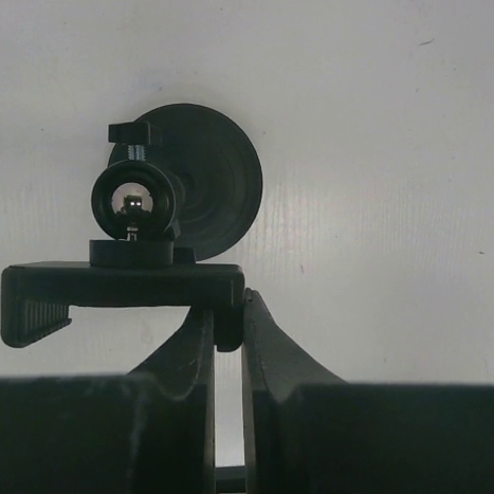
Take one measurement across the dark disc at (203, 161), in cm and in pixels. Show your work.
Real size ≈ 10.8 cm
Edges: (183, 103), (232, 244)
Size in pixels = √((232 − 183)² + (244 − 103)²) = 149 px
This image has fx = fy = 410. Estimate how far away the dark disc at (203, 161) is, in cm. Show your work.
Depth = focal length × real size ÷ size in pixels = 410 × 10.8 ÷ 149 = 29.7 cm
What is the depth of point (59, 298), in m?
0.12
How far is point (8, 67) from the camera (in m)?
0.29
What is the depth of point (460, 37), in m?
0.32
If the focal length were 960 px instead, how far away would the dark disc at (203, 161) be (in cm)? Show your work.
Depth = focal length × real size ÷ size in pixels = 960 × 10.8 ÷ 149 = 69.6 cm
